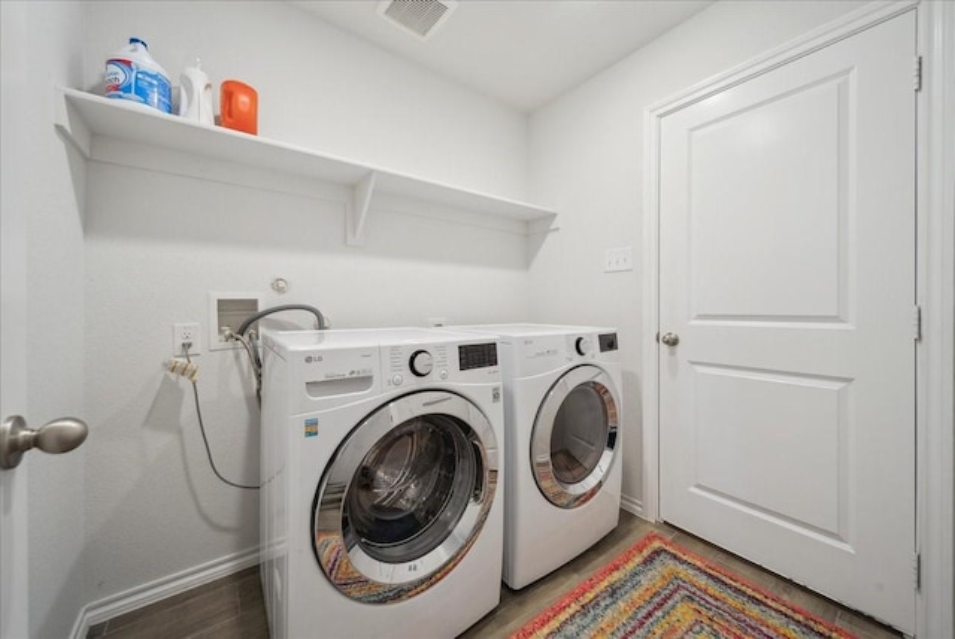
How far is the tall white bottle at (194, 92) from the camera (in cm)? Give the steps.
Endpoints: (196, 58), (201, 124)
Real size ≈ 22.4 cm
Size in pixels = sqrt((201 - 196)^2 + (124 - 58)^2) = 66 px
Focal length ≈ 360 px
Depth = focal length * real size / size in pixels = 360 * 22.4 / 66 = 122.2 cm
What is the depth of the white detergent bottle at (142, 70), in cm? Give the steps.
Endpoints: (138, 37), (138, 103)
Real size ≈ 20.6 cm
Size in pixels = 103 - 37 = 66 px
Depth = focal length * real size / size in pixels = 360 * 20.6 / 66 = 112.4 cm
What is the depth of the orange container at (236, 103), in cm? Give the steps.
Endpoints: (239, 80), (239, 131)
Real size ≈ 18.8 cm
Size in pixels = 131 - 80 = 51 px
Depth = focal length * real size / size in pixels = 360 * 18.8 / 51 = 132.7 cm
